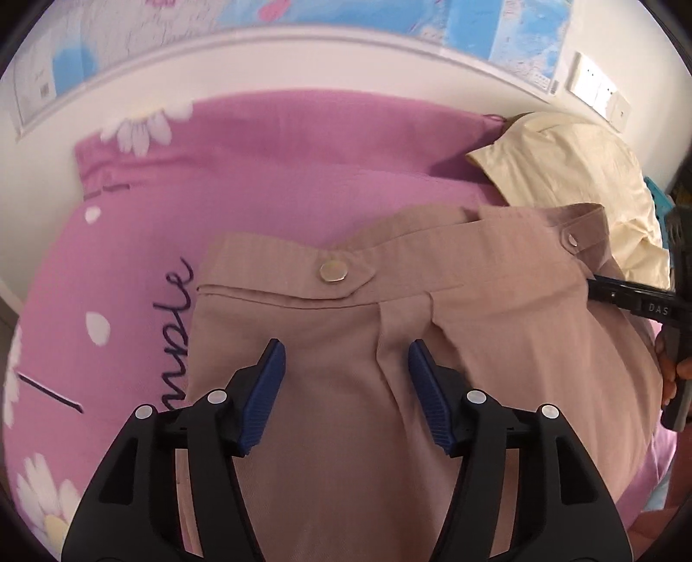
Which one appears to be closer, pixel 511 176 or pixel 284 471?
pixel 284 471

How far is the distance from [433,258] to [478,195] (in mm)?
175

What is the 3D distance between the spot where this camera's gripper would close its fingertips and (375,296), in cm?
3.0

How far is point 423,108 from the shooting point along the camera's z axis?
0.920 ft

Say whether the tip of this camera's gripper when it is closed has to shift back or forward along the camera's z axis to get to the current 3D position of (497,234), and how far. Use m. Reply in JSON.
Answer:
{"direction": "forward", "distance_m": 0.025}

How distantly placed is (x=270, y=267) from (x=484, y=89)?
36.8 cm

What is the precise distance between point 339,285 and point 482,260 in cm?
8.6

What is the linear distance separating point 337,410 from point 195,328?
0.08 metres

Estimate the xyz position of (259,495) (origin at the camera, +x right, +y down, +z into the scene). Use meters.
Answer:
(-0.037, 0.091, 0.081)

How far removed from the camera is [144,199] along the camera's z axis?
0.703ft

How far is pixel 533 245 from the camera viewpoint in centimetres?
15.9

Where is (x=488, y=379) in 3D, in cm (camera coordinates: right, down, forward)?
(6.9, 4.8, 11.0)

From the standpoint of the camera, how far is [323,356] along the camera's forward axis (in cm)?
11.7

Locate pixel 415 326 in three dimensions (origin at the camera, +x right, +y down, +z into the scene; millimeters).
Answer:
(33, 23, 124)

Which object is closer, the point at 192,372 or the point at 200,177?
the point at 192,372

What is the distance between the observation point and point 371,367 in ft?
0.37

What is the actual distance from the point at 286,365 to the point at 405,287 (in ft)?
0.23

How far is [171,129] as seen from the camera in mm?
241

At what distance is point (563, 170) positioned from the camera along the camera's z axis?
211 millimetres

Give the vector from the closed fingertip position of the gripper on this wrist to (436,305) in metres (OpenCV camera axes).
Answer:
(0.046, -0.022, 0.000)

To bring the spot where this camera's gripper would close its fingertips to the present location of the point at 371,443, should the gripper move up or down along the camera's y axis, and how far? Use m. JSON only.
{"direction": "down", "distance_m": 0.034}

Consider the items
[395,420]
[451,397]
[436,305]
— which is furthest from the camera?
[436,305]

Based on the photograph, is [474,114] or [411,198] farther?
[474,114]

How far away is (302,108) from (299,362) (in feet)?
0.92

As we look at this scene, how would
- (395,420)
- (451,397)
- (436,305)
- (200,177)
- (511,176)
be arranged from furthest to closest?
1. (200,177)
2. (511,176)
3. (436,305)
4. (395,420)
5. (451,397)

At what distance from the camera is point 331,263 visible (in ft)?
0.46

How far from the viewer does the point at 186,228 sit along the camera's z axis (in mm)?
194
